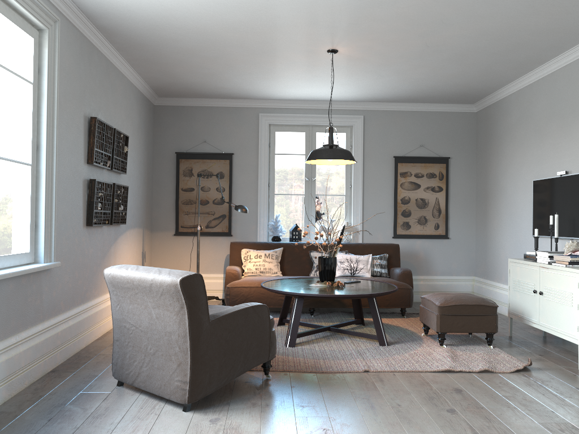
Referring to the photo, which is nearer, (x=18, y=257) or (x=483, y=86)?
(x=18, y=257)

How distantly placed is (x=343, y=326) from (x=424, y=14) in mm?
3018

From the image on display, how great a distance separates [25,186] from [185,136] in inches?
136

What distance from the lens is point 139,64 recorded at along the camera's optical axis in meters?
5.34

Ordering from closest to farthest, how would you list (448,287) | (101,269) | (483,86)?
1. (101,269)
2. (483,86)
3. (448,287)

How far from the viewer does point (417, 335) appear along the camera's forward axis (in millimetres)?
4800

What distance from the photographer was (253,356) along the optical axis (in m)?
3.23

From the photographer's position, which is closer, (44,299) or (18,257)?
(18,257)

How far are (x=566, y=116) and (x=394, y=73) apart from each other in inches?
69.7

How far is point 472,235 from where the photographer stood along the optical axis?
6988mm

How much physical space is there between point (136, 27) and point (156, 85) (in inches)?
74.4

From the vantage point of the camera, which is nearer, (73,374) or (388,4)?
(73,374)

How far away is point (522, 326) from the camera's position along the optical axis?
17.5ft

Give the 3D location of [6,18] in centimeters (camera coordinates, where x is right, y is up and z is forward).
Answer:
(-175, 121, 310)

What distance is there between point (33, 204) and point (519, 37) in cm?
419

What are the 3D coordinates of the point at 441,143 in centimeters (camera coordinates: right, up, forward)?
(212, 98, 699)

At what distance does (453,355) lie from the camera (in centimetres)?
404

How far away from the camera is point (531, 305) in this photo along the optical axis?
448 cm

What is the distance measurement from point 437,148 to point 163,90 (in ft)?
12.4

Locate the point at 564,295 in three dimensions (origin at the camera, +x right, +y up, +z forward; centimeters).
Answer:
(219, -65, 398)

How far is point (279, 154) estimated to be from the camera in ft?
22.8

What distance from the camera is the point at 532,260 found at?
4682 millimetres

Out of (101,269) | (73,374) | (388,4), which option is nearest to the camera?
(73,374)
